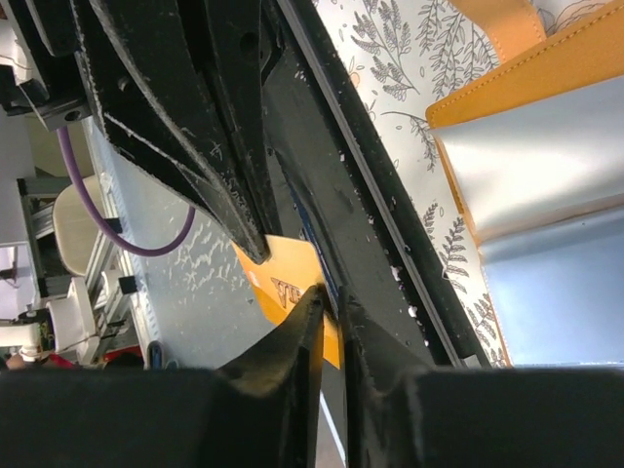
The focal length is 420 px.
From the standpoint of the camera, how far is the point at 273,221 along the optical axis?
16.5cm

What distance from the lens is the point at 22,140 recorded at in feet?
6.880

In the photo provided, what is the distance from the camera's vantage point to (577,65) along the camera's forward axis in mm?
160

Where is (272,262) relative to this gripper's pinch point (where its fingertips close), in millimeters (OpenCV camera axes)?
(-23, -8, 24)

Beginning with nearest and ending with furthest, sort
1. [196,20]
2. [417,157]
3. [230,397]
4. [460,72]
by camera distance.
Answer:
[230,397] < [196,20] < [460,72] < [417,157]

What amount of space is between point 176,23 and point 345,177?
0.184m

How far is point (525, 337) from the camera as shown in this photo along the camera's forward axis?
195 mm

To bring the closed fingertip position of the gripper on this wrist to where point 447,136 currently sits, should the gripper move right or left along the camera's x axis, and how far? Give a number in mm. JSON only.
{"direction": "right", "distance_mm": 57}

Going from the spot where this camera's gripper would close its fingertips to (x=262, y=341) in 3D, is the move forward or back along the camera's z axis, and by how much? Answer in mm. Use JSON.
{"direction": "back", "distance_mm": 57}

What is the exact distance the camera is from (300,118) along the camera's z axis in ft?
1.051

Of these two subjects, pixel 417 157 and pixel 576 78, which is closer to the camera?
pixel 576 78

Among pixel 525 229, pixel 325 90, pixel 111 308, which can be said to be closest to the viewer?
pixel 525 229

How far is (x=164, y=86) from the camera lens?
12.4cm

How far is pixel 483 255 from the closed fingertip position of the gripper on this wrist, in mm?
100

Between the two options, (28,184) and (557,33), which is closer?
(557,33)

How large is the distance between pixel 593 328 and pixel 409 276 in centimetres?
11.1

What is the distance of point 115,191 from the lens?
0.724 m

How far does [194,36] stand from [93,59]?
0.104 feet

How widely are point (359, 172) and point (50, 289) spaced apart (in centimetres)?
201.7

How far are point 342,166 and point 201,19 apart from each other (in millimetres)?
175

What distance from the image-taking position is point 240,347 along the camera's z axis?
0.438 metres

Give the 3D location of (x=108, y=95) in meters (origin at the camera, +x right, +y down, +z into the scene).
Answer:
(-0.069, -0.047, 0.147)

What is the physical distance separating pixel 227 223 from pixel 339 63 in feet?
0.557

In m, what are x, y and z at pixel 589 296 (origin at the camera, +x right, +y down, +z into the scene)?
(0.118, 0.027, 0.172)

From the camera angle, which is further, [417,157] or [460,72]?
[417,157]

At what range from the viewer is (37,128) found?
215.6 centimetres

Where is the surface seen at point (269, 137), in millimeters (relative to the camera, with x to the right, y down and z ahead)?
(-35, -79, 353)
